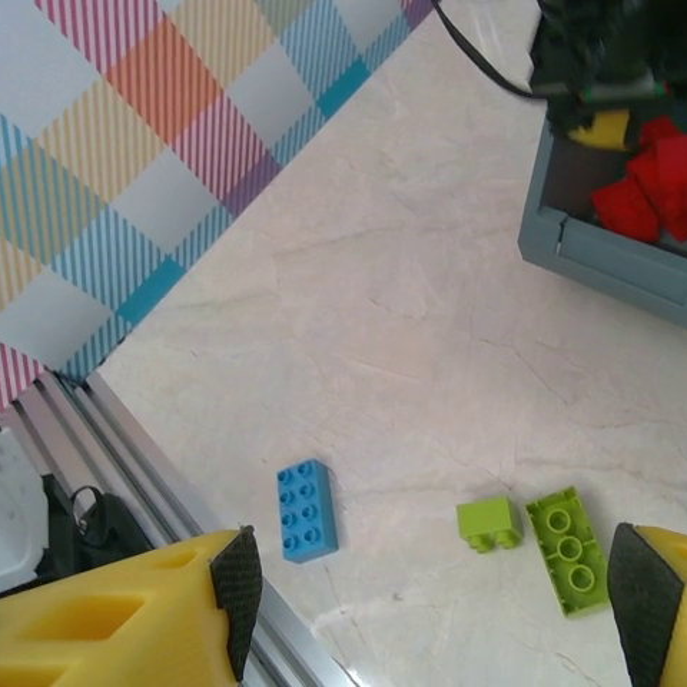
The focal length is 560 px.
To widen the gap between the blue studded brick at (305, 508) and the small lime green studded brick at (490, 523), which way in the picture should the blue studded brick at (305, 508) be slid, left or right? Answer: left
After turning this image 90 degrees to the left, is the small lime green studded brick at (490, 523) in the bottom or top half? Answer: top
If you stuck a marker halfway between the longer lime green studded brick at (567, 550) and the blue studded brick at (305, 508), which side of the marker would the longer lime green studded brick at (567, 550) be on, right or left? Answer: right
